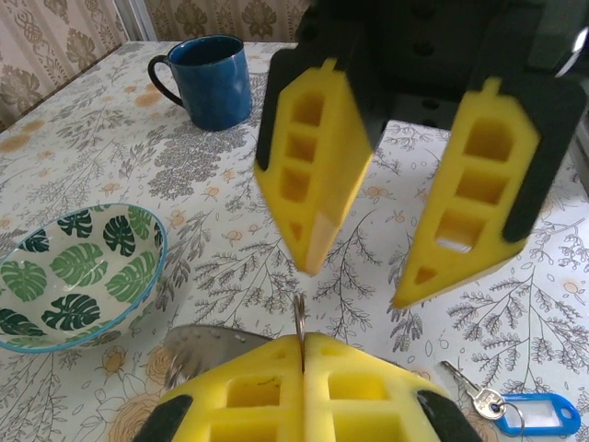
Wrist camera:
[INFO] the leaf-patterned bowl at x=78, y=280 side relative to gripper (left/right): left
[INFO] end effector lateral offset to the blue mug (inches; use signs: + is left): 4.0
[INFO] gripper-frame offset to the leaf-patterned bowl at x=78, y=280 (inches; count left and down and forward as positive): [7.1, 3.8, 6.6]
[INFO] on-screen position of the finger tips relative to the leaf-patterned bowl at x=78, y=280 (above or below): below
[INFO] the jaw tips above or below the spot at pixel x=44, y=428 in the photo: above
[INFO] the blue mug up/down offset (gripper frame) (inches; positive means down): -0.8
